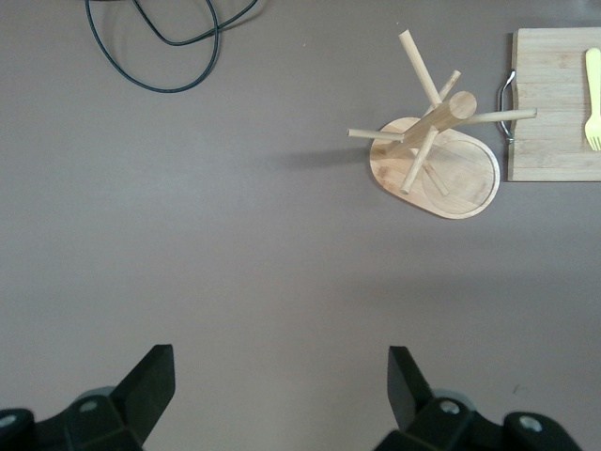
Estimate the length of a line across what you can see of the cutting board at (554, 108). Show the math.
Physical span ~ 23.9 cm
Opposite edges: (554, 28), (554, 180)
Span in the image = 180 - 28 = 152 px
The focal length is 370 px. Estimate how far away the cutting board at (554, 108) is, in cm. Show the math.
Distance from the camera = focal length * physical span / span in the image = 370 * 23.9 / 152 = 58.2 cm
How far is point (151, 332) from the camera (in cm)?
63.7
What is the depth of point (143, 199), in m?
0.622
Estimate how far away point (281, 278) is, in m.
0.625
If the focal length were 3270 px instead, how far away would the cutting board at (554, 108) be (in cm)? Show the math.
Distance from the camera = focal length * physical span / span in the image = 3270 * 23.9 / 152 = 514.2 cm
